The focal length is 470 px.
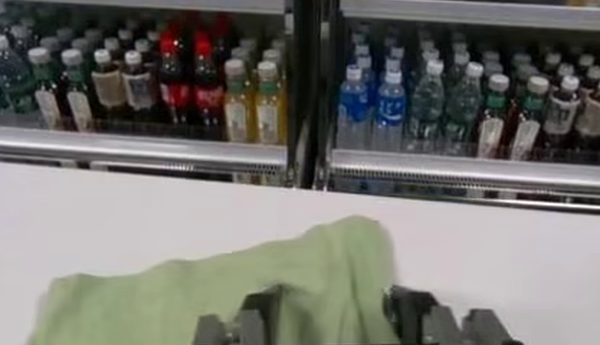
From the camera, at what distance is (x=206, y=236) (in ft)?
0.864

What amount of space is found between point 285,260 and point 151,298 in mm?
68

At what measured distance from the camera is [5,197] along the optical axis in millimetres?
292

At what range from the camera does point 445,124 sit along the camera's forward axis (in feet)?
3.362

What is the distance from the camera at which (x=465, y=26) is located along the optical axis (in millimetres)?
1120

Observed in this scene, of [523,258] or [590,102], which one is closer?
[523,258]

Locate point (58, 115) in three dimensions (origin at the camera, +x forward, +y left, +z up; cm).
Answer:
(112.8, 55.5, 12.9)

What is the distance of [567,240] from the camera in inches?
10.15

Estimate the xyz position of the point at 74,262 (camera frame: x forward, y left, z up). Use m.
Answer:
(0.251, 0.118, -0.047)

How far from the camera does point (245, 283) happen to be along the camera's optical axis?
23.5 cm

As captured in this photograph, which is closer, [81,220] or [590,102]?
[81,220]

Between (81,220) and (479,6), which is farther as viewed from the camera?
(479,6)

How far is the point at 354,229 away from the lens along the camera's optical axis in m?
0.261

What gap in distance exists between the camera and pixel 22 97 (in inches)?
44.43

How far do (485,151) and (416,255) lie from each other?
0.849 m

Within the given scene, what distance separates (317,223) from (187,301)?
0.083 metres

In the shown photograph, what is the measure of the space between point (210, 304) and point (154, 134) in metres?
0.952

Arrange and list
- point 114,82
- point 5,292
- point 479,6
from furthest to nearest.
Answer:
point 114,82 > point 479,6 > point 5,292

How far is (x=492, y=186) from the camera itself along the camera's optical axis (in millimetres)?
995

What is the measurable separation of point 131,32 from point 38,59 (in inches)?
8.34

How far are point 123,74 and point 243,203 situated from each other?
88.9cm

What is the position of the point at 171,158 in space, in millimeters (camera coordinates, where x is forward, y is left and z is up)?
(1064, 280, 28)

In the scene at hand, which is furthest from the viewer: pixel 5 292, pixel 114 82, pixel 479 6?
pixel 114 82
